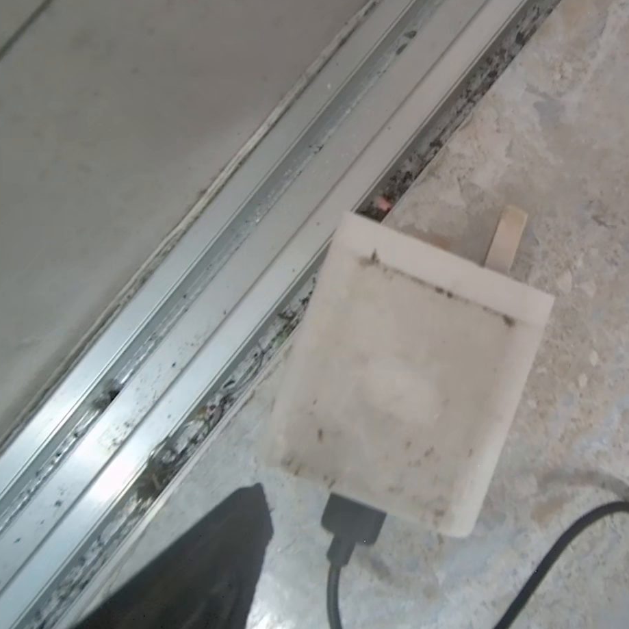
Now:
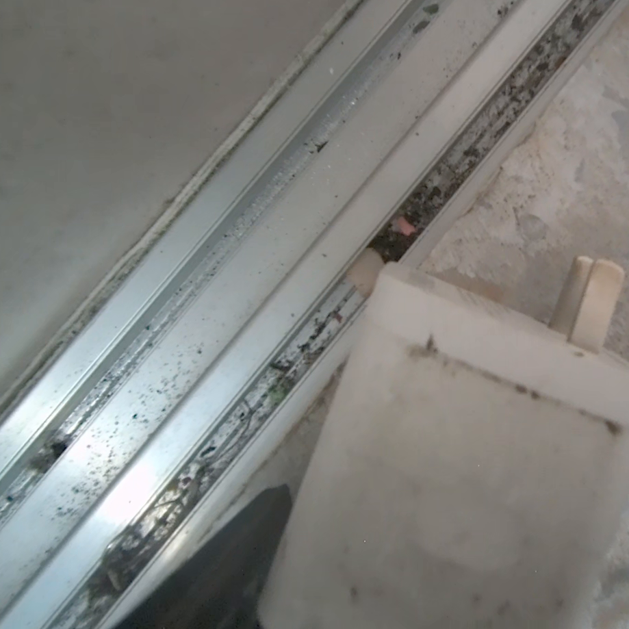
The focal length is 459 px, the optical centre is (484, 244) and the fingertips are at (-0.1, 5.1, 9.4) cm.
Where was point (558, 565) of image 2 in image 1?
[469, 423]
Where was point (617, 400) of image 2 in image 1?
[511, 301]
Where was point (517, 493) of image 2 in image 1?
[437, 367]
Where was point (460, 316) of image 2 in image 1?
[396, 238]
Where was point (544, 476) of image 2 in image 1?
[458, 355]
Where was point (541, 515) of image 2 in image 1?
[455, 383]
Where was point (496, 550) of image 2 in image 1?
[423, 408]
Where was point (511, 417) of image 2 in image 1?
[432, 310]
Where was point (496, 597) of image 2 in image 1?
[423, 444]
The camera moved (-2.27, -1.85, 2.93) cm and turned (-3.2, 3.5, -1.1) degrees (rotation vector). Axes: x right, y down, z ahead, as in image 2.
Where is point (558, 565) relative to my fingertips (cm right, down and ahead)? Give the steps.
Same point in image 1: (469, 423)
Lens distortion: small
Without the rotation = (469, 423) rotated by (3.2, -3.5, 1.1) degrees = (438, 394)
Shift in y = 394 - 565 = -171 px
Pixels from centre = 394 - 244 = 150 px
Depth = (focal length · move down - pixels from centre · move ahead) / shift = (459 · (-1.85) - 150 · 2.93) / (-171) = (-849.15 - 439.5) / (-171) = -1288.65 / (-171) = 7.5 cm
Right of the camera ≈ 1.2 cm
Down from the camera ≈ 4.9 cm
From the fingertips = (right, down, depth) - fingertips = (1.2, 4.9, 7.5) - (-0.1, 5.1, 9.4) = (1.3, -0.2, -1.9) cm
Between the fingers? yes
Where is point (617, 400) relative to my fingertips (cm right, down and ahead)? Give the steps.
Same point in image 1: (511, 301)
Lens distortion: small
Without the rotation = (511, 301) rotated by (3.2, -3.5, 1.1) degrees = (482, 275)
Shift in x = 482 - 617 = -135 px
Pixels from centre = 482 - 484 = -2 px
Depth = (focal length · move right - pixels from centre · move ahead) / shift = (459 · (-2.27) - (-2) · 2.93) / (-135) = (-1041.93 - (-5.86)) / (-135) = -1036.07 / (-135) = 7.7 cm
Right of the camera ≈ 2.2 cm
Down from the camera ≈ 2.4 cm
From the fingertips = (right, down, depth) - fingertips = (2.2, 2.4, 7.7) - (-0.1, 5.1, 9.4) = (2.3, -2.7, -1.7) cm
Between the fingers? no
